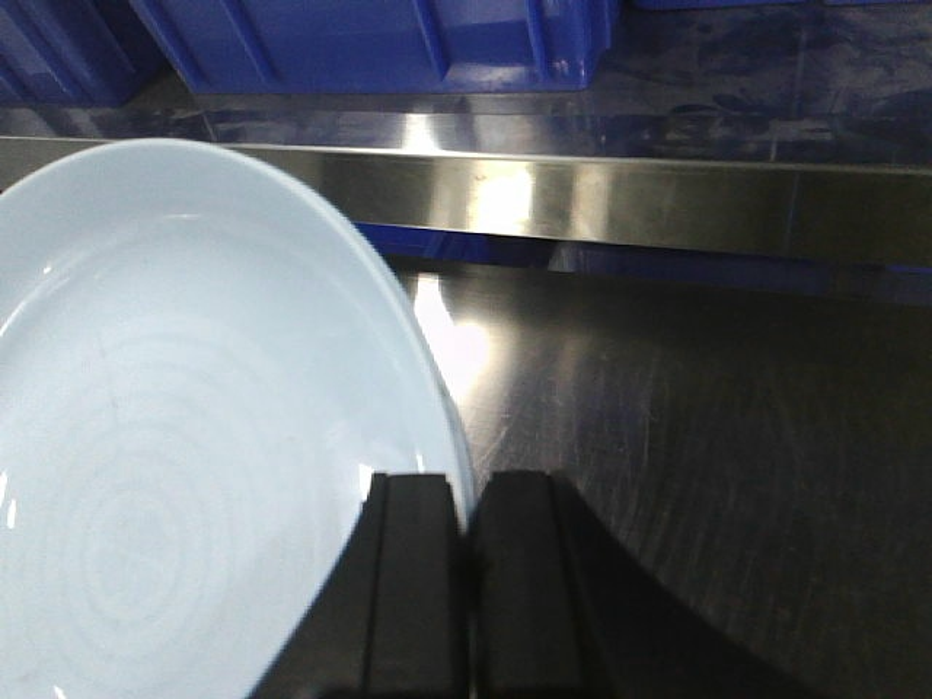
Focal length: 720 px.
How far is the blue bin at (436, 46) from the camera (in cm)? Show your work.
Actual span ≈ 29.3 cm
Edge pixels: (162, 46), (606, 46)
Span in pixels = 606 − 162 = 444 px
Distance = focal length × actual span ÷ span in pixels = 720 × 29.3 ÷ 444 = 47.5 cm
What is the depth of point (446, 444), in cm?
12.6
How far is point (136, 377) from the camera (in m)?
0.175
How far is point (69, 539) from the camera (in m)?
0.170
